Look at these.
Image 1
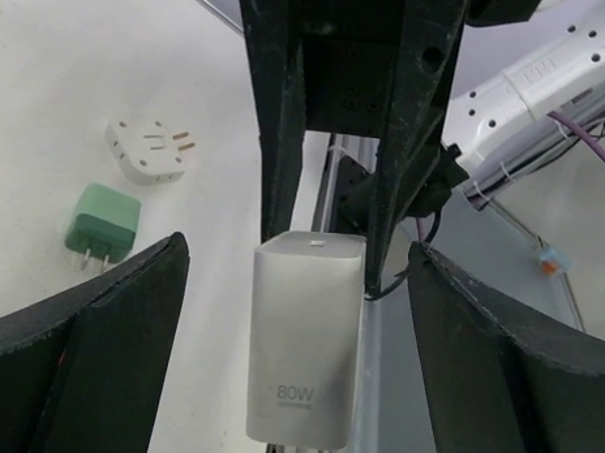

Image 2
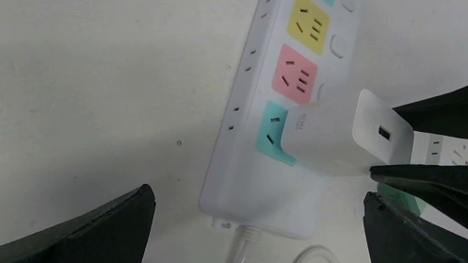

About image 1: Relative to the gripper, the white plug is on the left.
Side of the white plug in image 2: right.
